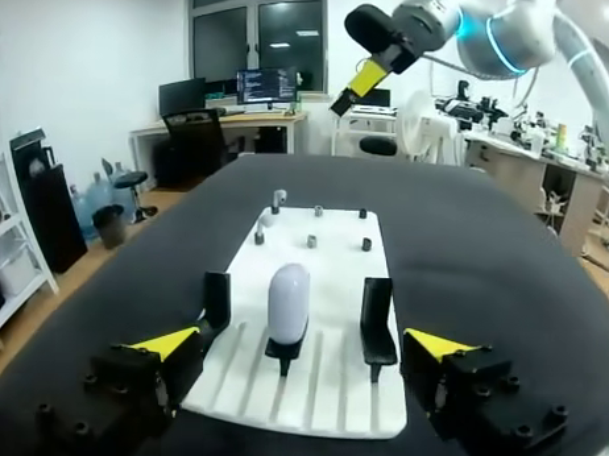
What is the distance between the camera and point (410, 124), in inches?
43.4 inches.
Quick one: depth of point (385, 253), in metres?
0.301 metres.
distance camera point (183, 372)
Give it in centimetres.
8.6 centimetres.
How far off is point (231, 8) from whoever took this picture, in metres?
2.347 metres.
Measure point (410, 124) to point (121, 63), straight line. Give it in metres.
2.624 metres.
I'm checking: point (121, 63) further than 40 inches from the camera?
Yes.
